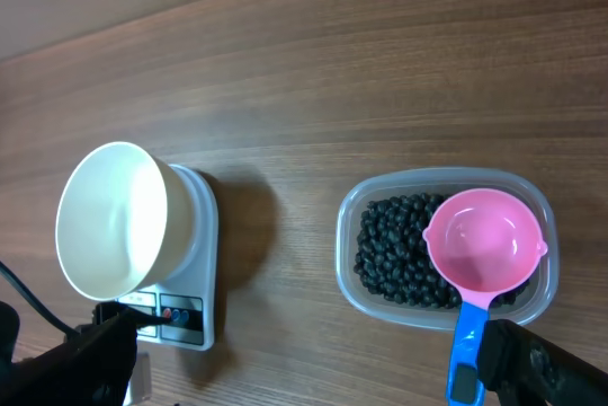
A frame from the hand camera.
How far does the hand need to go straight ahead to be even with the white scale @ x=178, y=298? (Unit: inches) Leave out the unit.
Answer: 10.7
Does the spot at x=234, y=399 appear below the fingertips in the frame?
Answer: yes
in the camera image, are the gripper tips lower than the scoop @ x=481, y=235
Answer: yes
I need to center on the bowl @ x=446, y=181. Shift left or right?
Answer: right
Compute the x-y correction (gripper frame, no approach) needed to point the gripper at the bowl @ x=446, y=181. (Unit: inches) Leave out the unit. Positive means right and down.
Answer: [4.0, 1.3]
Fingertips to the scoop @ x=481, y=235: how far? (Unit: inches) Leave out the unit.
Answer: 8.8
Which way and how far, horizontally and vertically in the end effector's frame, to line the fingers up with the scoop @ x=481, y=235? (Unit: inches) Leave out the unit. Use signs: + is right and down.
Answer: [5.0, 2.6]
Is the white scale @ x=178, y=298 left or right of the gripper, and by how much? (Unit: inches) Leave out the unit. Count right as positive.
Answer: -6.4
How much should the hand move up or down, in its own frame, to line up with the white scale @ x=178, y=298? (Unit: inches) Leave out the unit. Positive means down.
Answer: 8.3
